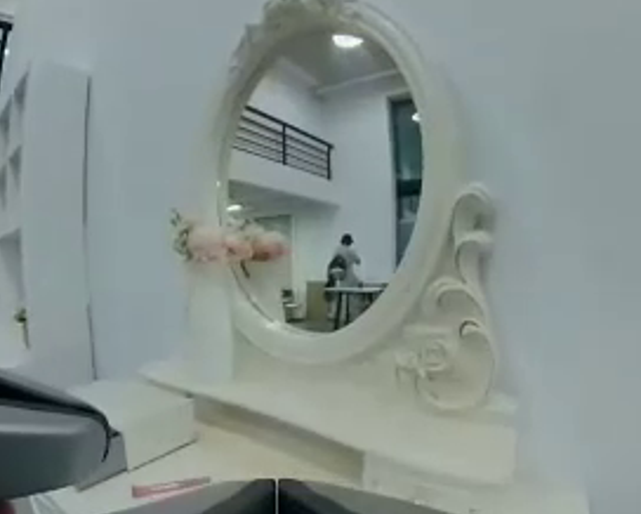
[INFO] 3D dist the point at column 243, row 338 to the point at column 83, row 27: 174.5 cm
[INFO] deeper object, the point at column 83, row 27 vs the point at column 319, row 218: the point at column 83, row 27
[INFO] estimated 3D distance, the point at column 104, row 137 to the point at column 123, row 456: 115.2 cm
[INFO] camera-to-point at column 451, row 121 distance: 49.9 cm
[INFO] camera-to-point at column 104, row 137 distance: 115.9 cm
[INFO] distance camera to the point at column 123, row 456: 44.3 cm
[INFO] estimated depth of the point at column 243, row 338: 70.0 cm
